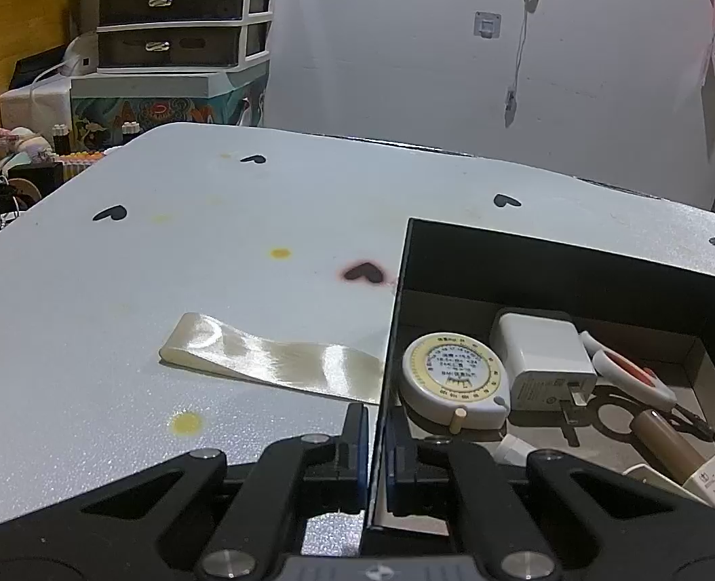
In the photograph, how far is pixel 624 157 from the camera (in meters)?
1.02

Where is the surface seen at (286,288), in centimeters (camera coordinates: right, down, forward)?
(-4.4, -0.1, 31.6)

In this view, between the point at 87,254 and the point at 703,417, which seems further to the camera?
the point at 87,254

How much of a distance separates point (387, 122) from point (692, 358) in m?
0.94

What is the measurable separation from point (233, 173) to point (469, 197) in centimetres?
22.2

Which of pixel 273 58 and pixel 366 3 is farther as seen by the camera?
pixel 273 58

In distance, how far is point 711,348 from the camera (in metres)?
0.25

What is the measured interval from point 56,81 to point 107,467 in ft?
3.26

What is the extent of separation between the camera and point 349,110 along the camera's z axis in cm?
109.7

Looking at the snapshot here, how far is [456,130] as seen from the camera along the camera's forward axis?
42.46 inches

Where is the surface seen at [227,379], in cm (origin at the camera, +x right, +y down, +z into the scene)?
(-6.6, 4.4, 24.7)

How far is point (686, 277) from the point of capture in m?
0.25

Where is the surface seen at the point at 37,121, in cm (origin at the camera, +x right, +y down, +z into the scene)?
(-66.3, -35.0, 85.3)

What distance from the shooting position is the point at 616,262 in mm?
250

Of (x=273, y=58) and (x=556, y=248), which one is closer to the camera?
(x=556, y=248)

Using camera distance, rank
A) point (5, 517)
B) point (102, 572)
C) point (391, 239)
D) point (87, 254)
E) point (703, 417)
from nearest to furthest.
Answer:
point (102, 572), point (5, 517), point (703, 417), point (87, 254), point (391, 239)

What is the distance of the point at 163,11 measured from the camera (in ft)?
2.66

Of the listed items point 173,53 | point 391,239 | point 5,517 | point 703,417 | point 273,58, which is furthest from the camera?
point 273,58

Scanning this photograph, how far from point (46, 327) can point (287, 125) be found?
966 millimetres

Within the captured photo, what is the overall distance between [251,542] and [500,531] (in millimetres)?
36

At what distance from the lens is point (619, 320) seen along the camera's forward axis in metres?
0.27

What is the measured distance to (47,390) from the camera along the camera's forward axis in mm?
220

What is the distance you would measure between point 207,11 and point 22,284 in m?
0.73
